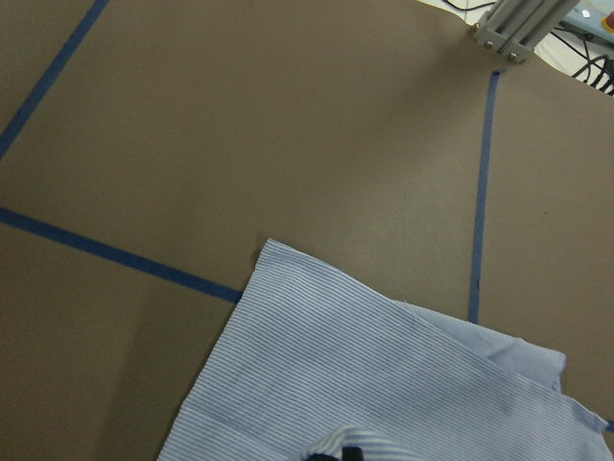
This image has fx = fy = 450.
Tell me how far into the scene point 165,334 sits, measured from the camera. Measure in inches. 12.7 inches
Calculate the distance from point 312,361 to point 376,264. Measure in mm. 102 millimetres
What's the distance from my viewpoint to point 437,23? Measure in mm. 528 millimetres
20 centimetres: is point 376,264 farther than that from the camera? yes
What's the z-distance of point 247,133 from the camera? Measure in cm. 40.3 centimetres
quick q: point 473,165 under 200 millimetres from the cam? no
